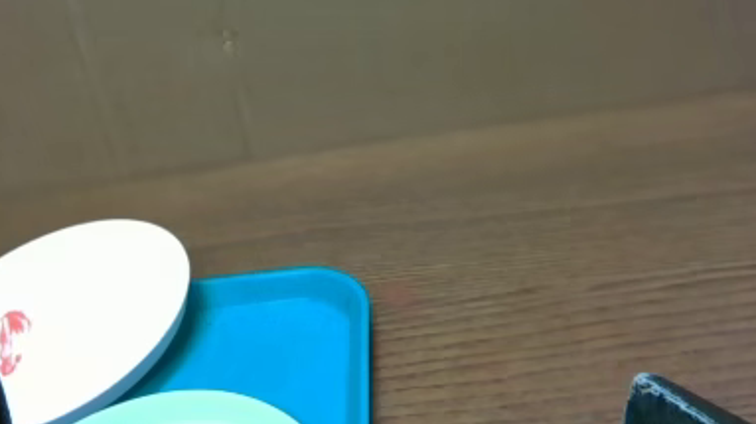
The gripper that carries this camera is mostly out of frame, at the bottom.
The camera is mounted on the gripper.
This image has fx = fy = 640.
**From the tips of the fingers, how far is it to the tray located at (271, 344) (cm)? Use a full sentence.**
Measured from the fingertips, the tray is 30.0 cm away.

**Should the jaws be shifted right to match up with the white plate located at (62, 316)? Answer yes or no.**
No.

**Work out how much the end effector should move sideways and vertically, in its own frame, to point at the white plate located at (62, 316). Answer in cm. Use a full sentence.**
Aligning the claw with the white plate located at (62, 316) in gripper coordinates takes 17.5 cm to the left and 20.2 cm down.

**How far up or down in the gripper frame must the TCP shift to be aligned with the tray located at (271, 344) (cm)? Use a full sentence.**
In the gripper's frame, the vertical correction needed to align with the tray located at (271, 344) is 18.3 cm down.

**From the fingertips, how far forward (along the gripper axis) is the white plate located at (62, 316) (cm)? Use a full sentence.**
Only counting the approach direction, the white plate located at (62, 316) is forward of the fingertip plane by 28.7 cm.

